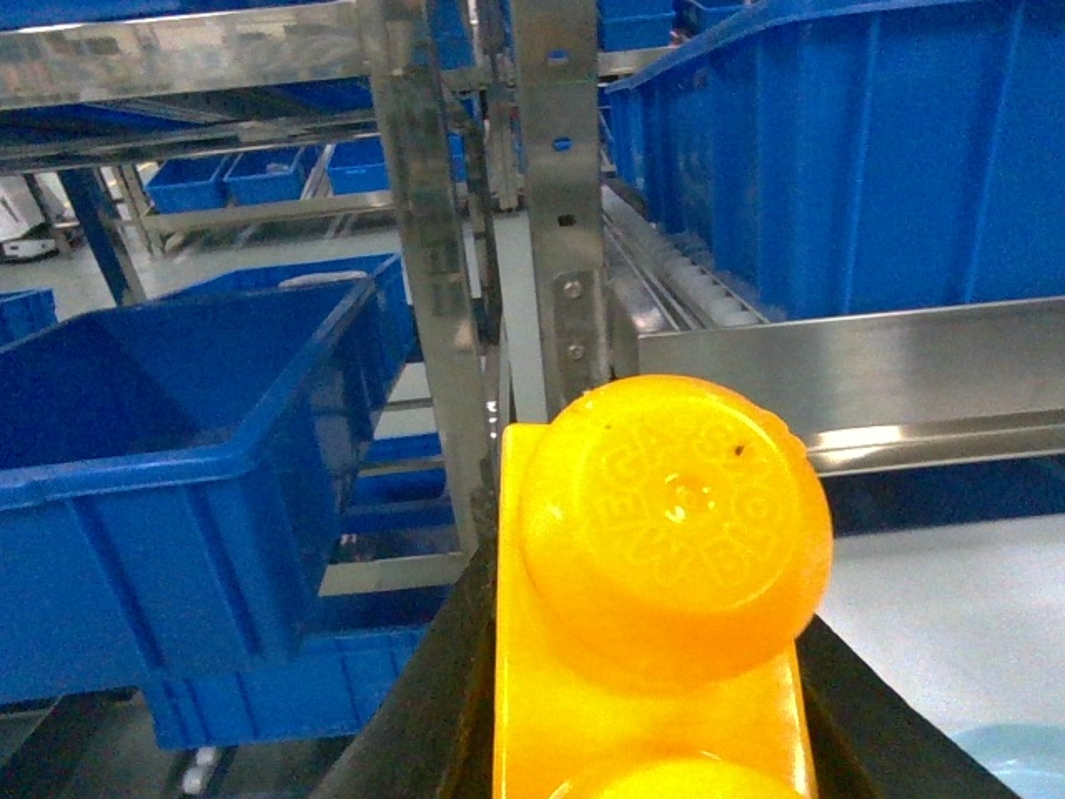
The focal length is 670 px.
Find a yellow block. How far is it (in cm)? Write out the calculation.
Position in the image: (668, 533)
Endpoints: (496, 584), (824, 593)
Apparent span = sqrt((824 - 496)**2 + (593 - 584)**2) = 328 px
Actual span ~ 3.3 cm
Distance from the camera = focal length * actual span / apparent span = 670 * 3.3 / 328 = 6.7 cm
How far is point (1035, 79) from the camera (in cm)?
32.0
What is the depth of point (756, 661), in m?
0.063
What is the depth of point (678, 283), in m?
0.512
